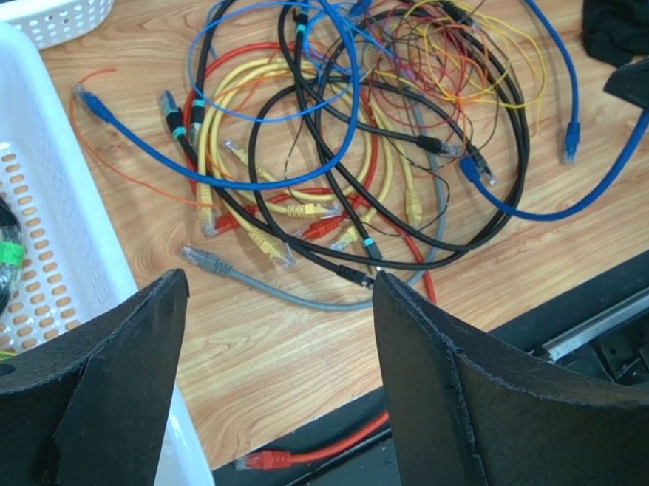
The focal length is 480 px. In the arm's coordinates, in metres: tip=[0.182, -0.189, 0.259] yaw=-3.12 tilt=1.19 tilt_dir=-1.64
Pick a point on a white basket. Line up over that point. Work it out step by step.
White basket: at (63, 7)
Spot straight below the gripper: (213, 339)
Gap right in the image ≈ -0.125 m
Gap up in the image ≈ 0.220 m
Image right, in the arm's axes = (cos(yaw), sin(yaw)) = (cos(-3.12), sin(-3.12)) = (-1.000, -0.022)
Image up, in the arm's axes = (-sin(yaw), cos(yaw)) = (0.022, -1.000)
Move = gap right × image right + gap up × image up = -0.125 × (-1.000, -0.022) + 0.220 × (0.022, -1.000) = (0.130, -0.217) m
New position = tip + move = (0.182, -0.189) + (0.130, -0.217) = (0.312, -0.406) m
Distance to move = √(0.130² + (-0.217)²) = 0.253 m
Already lined up (within 0.02 m)? 0.253 ≥ 0.02, so no
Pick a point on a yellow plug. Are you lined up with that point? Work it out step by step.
Yellow plug: at (412, 199)
Spot straight below the gripper: (213, 339)
Gap right in the image ≈ 0.173 m
Gap up in the image ≈ 0.129 m
Image right, in the arm's axes = (cos(yaw), sin(yaw)) = (cos(-3.12), sin(-3.12)) = (-1.000, -0.022)
Image up, in the arm's axes = (-sin(yaw), cos(yaw)) = (0.022, -1.000)
Move = gap right × image right + gap up × image up = 0.173 × (-1.000, -0.022) + 0.129 × (0.022, -1.000) = (-0.170, -0.133) m
New position = tip + move = (0.182, -0.189) + (-0.170, -0.133) = (0.012, -0.322) m
Distance to move = √((-0.170)² + (-0.133)²) = 0.216 m
Lined up (within 0.02 m)? 0.216 ≥ 0.02, so no
